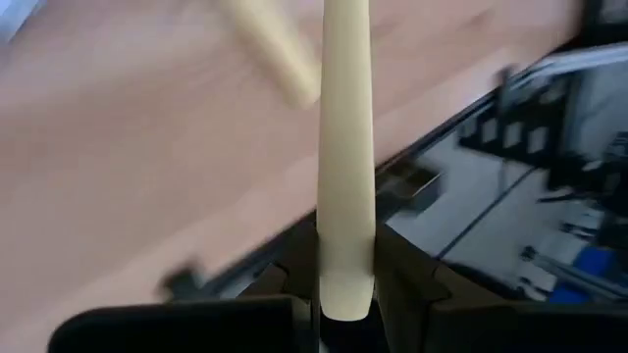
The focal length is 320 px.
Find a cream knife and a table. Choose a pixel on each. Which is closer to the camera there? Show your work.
Cream knife: at (345, 147), depth ≈ 9.3 cm
Table: at (118, 167), depth ≈ 16.9 cm
Depths: 9.3 < 16.9
Closer to the camera: cream knife
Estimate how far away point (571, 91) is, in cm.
51.4
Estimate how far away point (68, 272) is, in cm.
17.1
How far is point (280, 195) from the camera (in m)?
0.242
